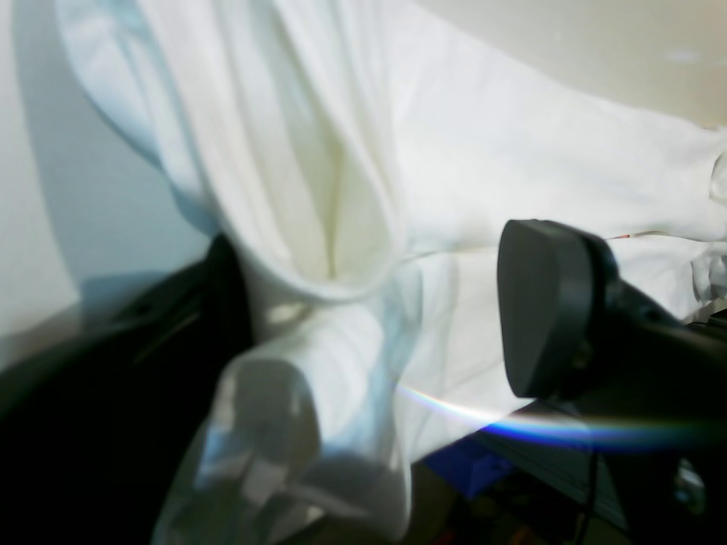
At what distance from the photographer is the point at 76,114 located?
9.9 centimetres

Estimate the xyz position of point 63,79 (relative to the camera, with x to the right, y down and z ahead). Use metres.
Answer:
(-0.065, -0.042, 0.098)

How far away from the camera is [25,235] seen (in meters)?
0.104

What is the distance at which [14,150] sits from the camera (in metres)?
0.100

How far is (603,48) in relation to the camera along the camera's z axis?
0.204m

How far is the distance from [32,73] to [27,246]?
0.039 metres

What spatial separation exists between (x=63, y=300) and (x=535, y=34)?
19.5cm

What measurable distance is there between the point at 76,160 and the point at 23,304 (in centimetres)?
3.7

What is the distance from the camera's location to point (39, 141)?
0.336ft

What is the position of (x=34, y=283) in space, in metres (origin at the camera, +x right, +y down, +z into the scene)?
(-0.078, 0.003, 0.107)

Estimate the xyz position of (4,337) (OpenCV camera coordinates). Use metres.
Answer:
(-0.084, 0.015, 0.106)

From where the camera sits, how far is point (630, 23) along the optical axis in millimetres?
219

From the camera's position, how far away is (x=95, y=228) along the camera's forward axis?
0.336 ft

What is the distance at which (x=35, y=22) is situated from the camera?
98 millimetres

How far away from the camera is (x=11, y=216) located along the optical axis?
10.2cm
